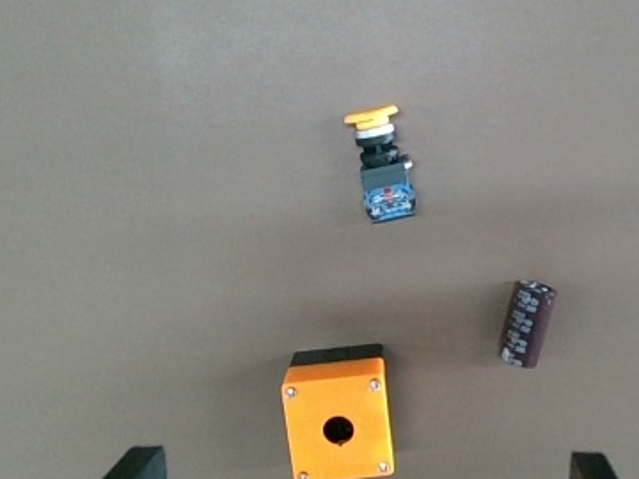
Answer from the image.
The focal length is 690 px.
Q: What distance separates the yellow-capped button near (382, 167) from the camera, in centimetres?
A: Its depth is about 48.5 cm.
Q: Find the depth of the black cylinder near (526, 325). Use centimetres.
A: I'd estimate 50.1 cm.
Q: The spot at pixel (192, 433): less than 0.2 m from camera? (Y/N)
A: N
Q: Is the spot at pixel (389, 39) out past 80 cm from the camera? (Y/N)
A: N
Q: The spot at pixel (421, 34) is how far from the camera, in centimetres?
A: About 48.7 cm.
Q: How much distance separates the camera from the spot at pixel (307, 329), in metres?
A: 0.544 m, roughly.
